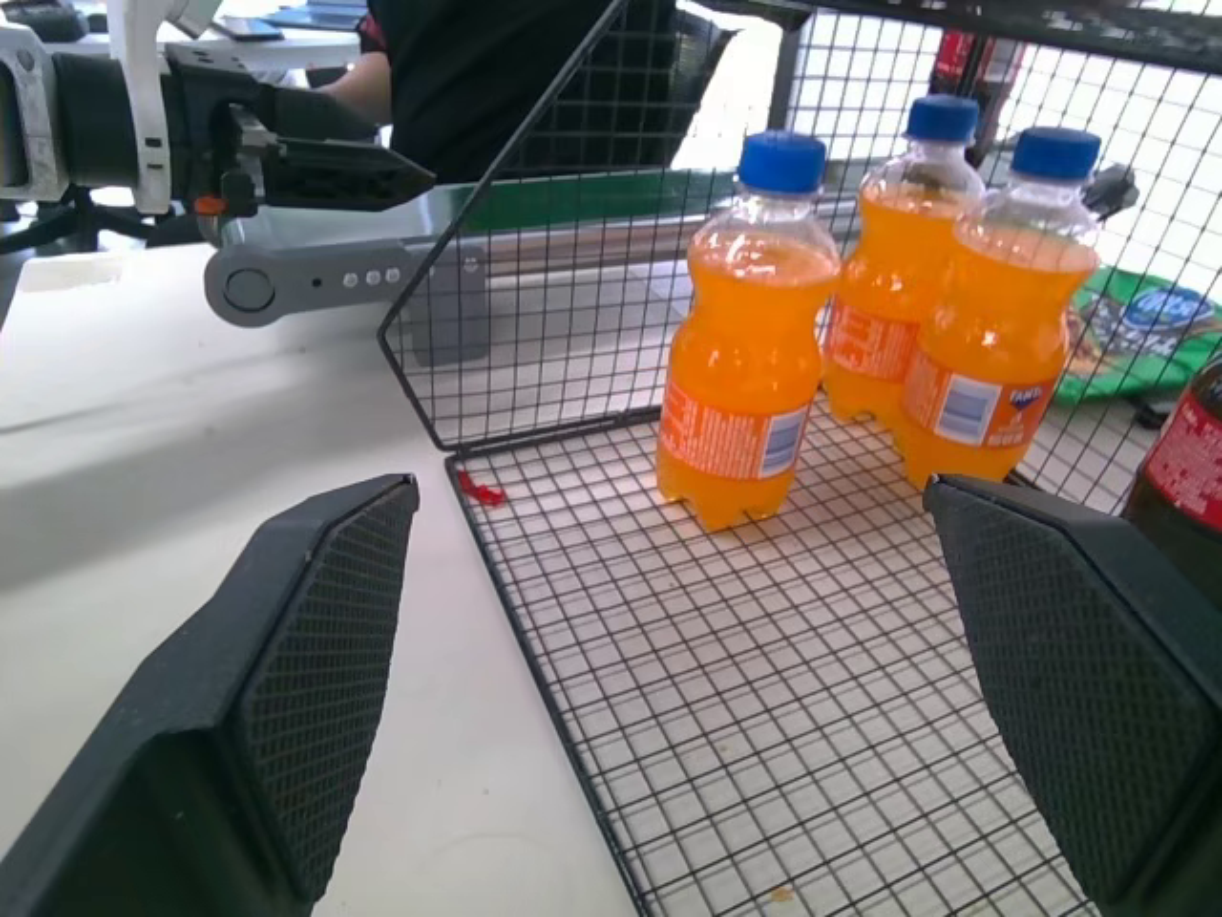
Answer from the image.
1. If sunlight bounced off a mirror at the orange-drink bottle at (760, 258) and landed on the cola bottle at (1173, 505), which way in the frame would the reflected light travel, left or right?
Right
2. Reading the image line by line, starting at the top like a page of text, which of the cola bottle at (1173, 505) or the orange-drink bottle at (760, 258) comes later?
The cola bottle
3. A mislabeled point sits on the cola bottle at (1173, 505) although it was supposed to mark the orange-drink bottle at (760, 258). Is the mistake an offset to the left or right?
Right
